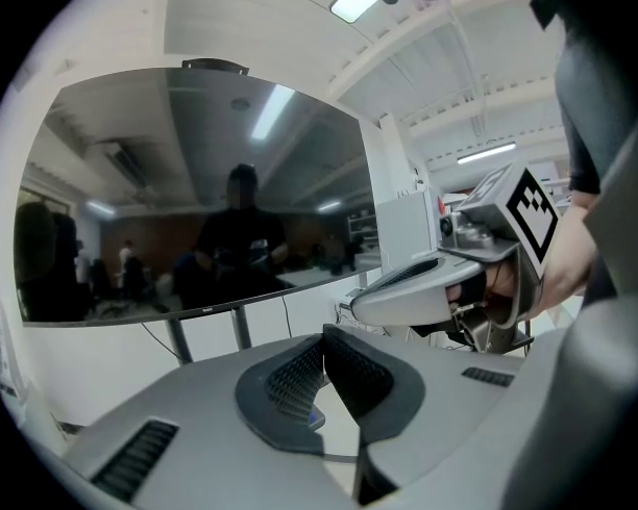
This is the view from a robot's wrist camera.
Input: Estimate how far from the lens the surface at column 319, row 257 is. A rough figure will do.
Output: 45 cm.
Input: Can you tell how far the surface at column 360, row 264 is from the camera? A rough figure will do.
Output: 54 cm.
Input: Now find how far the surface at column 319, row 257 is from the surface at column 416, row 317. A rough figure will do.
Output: 37 cm.
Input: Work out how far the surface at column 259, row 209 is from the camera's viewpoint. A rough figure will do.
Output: 36 cm.
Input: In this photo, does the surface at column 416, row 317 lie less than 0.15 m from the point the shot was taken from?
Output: Yes.
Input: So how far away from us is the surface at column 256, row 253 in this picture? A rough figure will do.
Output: 35 cm.
